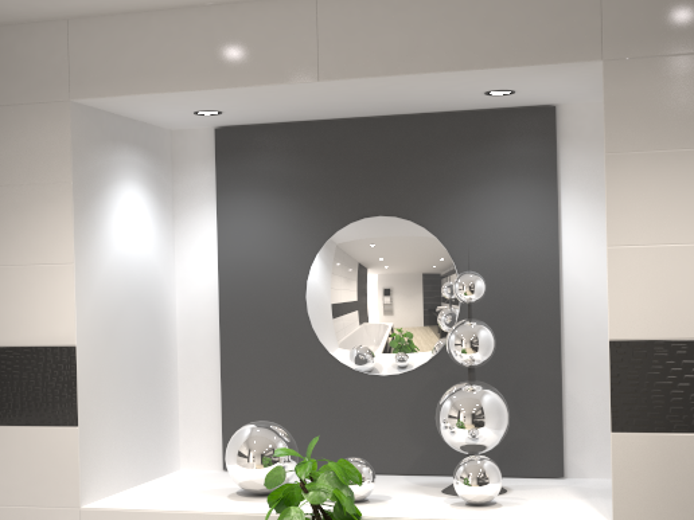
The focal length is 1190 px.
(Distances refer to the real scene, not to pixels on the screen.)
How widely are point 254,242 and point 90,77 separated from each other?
1.03 meters

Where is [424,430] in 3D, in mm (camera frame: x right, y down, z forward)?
(297, 657, 4568)

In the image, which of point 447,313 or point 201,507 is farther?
point 447,313

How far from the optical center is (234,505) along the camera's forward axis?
13.2ft

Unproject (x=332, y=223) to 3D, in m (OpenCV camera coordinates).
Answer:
(-0.06, -0.14, 4.69)

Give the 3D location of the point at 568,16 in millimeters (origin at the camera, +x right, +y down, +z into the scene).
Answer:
(669, -735, 3637)

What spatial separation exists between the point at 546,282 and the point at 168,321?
4.98 ft

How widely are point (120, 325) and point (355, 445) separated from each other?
1027 millimetres

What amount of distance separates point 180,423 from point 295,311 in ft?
2.26

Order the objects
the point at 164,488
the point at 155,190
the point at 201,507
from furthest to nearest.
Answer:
1. the point at 155,190
2. the point at 164,488
3. the point at 201,507

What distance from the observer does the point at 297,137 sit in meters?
4.73

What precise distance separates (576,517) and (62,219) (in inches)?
77.7

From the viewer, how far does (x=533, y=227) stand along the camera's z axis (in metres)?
4.47

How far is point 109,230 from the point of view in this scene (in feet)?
14.2

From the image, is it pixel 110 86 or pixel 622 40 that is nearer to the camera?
pixel 622 40

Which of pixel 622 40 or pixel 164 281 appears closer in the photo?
pixel 622 40

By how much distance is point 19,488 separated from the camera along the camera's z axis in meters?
4.12

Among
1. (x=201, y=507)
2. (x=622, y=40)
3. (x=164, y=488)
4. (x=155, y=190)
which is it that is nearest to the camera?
(x=622, y=40)

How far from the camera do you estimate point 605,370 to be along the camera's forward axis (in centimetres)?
441

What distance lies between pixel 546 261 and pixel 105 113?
171 centimetres

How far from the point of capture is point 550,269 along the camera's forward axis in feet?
14.6

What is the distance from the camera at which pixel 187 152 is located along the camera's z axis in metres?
4.88

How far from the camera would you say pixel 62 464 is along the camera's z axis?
4.08 metres
